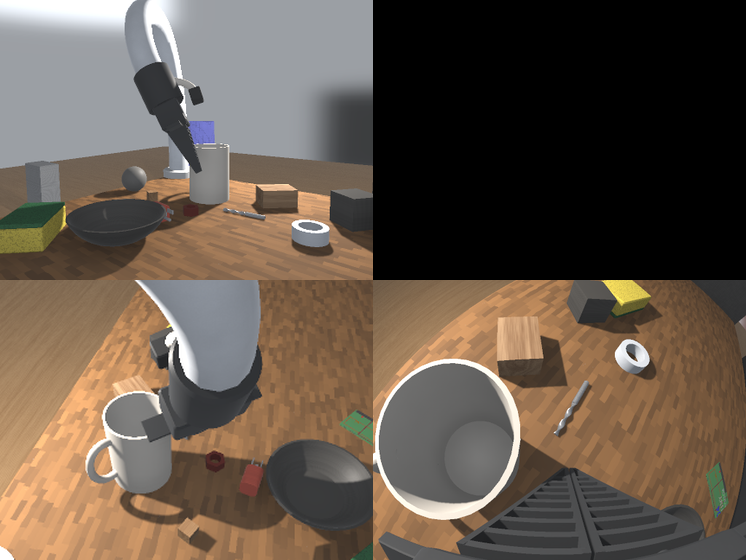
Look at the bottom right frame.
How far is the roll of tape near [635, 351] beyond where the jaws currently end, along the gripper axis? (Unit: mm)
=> 152 mm.
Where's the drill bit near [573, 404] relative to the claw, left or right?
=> Right.
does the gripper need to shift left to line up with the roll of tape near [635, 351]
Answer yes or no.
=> No.
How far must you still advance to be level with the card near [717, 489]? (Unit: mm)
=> 87 mm.
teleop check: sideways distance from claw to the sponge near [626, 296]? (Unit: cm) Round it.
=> Right: 11 cm.
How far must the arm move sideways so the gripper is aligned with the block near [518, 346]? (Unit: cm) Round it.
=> Left: 5 cm.
